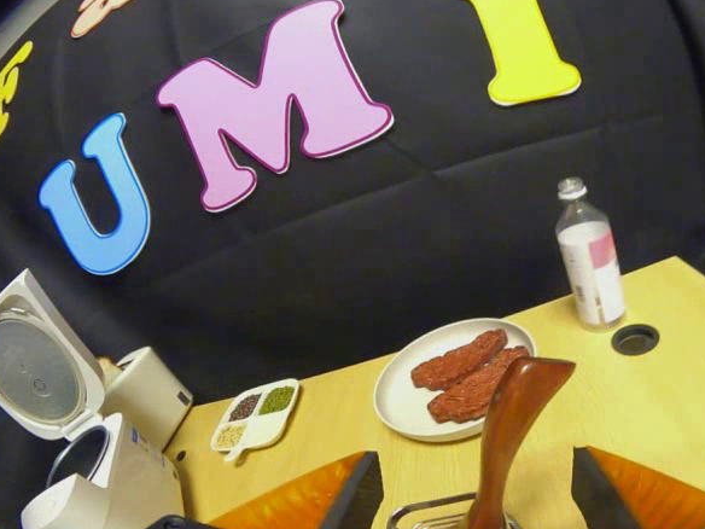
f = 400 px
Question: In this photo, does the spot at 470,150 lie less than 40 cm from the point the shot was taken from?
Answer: nope

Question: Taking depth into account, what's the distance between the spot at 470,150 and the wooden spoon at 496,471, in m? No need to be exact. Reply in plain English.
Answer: Measured in 3D, the distance from the spot at 470,150 to the wooden spoon at 496,471 is 0.52 m.

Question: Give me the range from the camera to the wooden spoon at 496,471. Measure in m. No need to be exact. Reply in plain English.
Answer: The wooden spoon at 496,471 lies at roughly 0.14 m from the camera.

